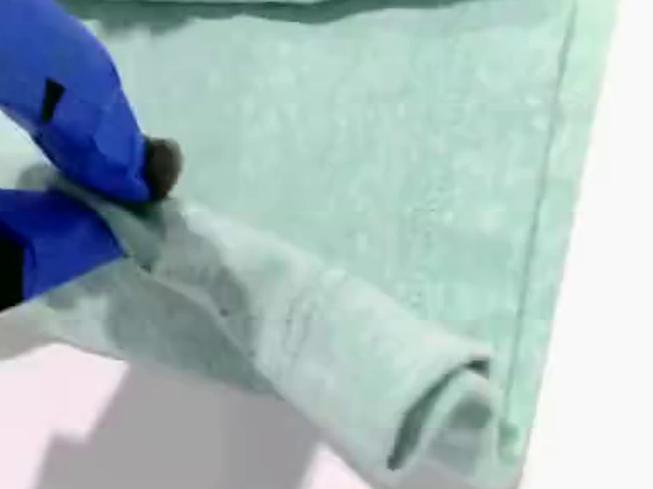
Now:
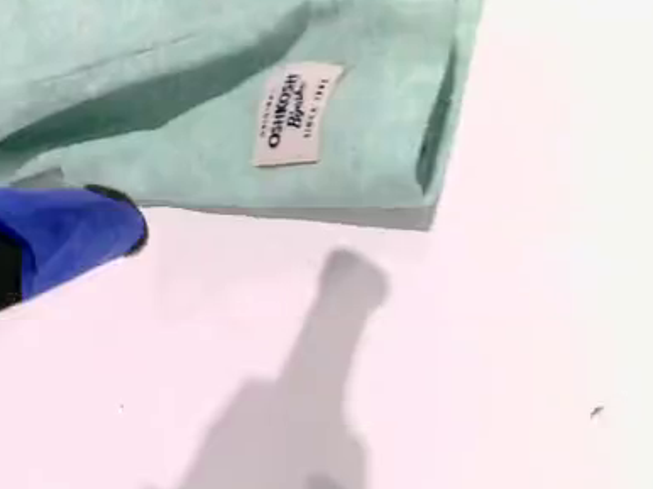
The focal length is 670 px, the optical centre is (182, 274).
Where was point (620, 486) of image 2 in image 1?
out of view
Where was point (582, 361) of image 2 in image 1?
out of view
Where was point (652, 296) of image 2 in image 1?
out of view
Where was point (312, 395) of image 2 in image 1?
out of view
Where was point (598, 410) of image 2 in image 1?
out of view
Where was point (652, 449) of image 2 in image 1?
out of view
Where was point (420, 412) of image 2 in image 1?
out of view
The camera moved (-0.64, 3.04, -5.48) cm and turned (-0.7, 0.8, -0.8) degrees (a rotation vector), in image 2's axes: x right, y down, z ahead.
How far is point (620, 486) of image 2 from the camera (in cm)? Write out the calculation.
Same point in image 1: out of view, so can't triangulate
Estimated depth: about 11.6 cm
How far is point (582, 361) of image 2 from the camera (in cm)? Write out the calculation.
Same point in image 1: out of view, so can't triangulate
Estimated depth: about 12.2 cm
